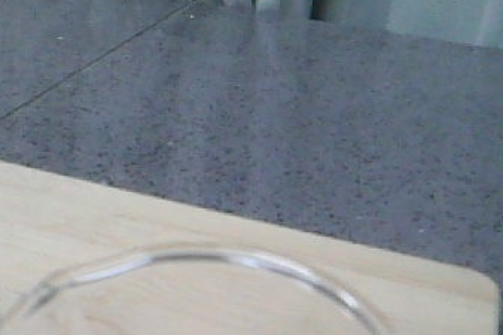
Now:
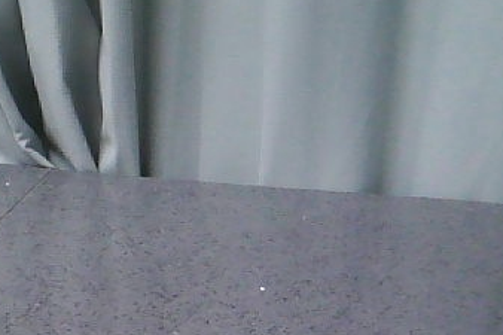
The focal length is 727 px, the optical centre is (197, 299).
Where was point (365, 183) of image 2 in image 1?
out of view
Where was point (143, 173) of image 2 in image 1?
[315, 16]
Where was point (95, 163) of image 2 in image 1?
out of view
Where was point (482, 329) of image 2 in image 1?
out of view
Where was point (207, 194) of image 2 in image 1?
[405, 46]
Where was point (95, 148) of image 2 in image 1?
out of view
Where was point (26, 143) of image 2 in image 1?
out of view
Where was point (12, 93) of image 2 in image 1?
out of view
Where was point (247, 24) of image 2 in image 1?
out of view
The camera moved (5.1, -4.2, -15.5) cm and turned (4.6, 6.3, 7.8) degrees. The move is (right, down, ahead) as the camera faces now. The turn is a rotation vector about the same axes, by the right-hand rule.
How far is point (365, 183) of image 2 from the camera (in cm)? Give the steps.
Same point in image 1: out of view, so can't triangulate
Depth ≈ 65.8 cm
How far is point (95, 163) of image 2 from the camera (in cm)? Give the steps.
Same point in image 1: out of view, so can't triangulate
Depth ≈ 69.2 cm
